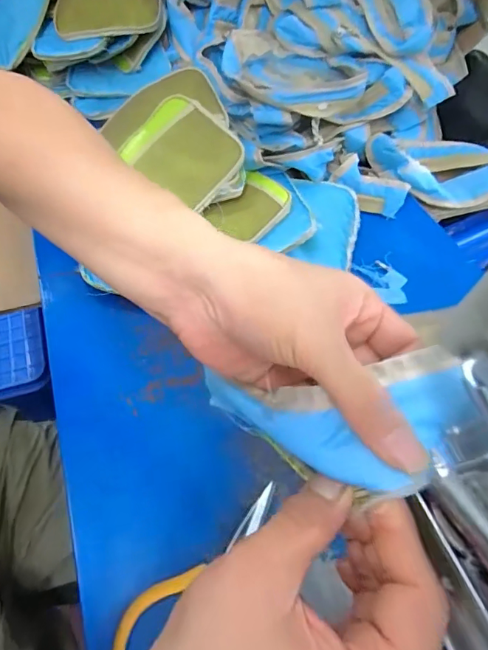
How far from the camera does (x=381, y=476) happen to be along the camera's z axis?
0.23 metres

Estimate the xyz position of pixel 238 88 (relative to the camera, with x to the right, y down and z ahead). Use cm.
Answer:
(-0.8, -33.6, 58.2)

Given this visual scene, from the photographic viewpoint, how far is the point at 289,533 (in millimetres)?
224

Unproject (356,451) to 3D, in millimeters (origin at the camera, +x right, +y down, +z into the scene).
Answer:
(46, 52, 233)

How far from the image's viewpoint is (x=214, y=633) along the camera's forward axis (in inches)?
8.29

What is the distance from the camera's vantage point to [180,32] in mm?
664

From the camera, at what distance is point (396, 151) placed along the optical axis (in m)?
0.66

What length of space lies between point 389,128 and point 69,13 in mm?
580

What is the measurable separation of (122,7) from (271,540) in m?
0.79

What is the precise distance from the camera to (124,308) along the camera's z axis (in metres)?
0.54

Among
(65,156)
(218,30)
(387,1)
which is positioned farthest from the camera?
(387,1)

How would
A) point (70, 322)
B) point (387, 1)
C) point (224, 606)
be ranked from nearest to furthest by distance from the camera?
point (224, 606), point (70, 322), point (387, 1)

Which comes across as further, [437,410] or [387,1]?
[387,1]

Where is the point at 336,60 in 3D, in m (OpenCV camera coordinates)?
(0.136, -0.403, 0.640)

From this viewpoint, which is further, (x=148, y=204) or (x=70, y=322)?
(x=70, y=322)

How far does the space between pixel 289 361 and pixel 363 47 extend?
629 millimetres

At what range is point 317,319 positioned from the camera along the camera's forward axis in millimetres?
213

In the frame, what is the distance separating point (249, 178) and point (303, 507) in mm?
469

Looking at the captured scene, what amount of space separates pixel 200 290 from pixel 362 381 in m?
0.08

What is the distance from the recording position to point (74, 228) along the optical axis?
0.783ft

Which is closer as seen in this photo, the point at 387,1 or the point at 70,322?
the point at 70,322

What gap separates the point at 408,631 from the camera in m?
0.21

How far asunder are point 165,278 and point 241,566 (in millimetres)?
128
